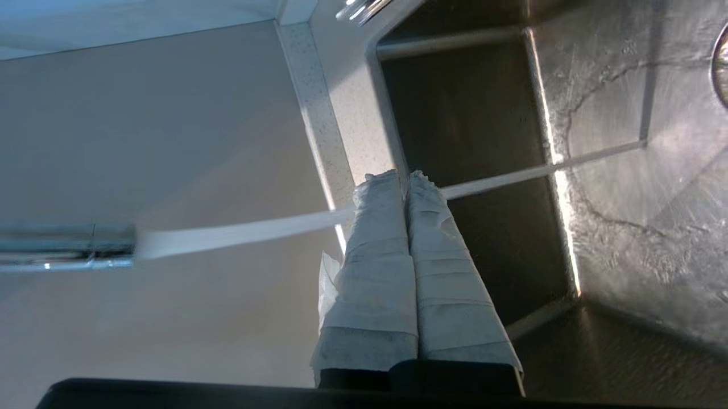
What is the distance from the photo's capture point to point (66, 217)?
1.594 feet

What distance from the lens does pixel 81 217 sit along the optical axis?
49.1 centimetres

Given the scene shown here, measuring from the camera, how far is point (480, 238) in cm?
51.8

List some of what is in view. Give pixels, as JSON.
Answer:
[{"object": "stream", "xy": [239, 230]}]
